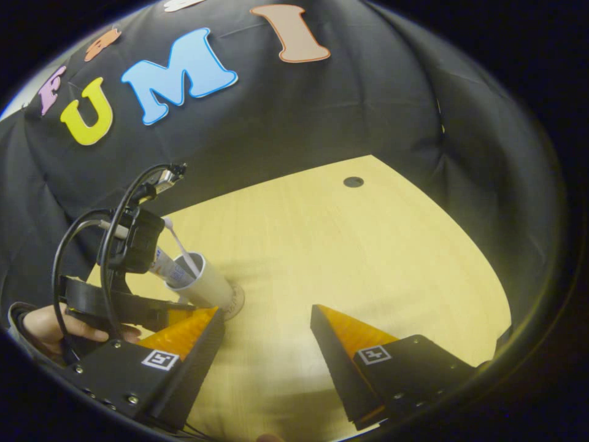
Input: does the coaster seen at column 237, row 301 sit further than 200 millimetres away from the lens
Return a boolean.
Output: True
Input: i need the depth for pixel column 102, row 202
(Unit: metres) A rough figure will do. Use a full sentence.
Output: Looking through the camera, pixel column 102, row 202 is about 0.58 metres away.
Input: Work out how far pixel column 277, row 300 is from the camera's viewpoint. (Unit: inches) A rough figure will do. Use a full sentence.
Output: Relative to the camera, pixel column 277, row 300 sits at a depth of 11 inches.
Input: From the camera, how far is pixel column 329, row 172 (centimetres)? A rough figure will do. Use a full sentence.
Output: Along the camera's viewing axis, pixel column 329, row 172 is 58 centimetres out.
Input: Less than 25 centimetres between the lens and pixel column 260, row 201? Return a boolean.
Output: False
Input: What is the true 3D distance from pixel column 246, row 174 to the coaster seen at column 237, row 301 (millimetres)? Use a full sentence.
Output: distance from pixel column 246, row 174 to the coaster seen at column 237, row 301 is roughly 454 millimetres
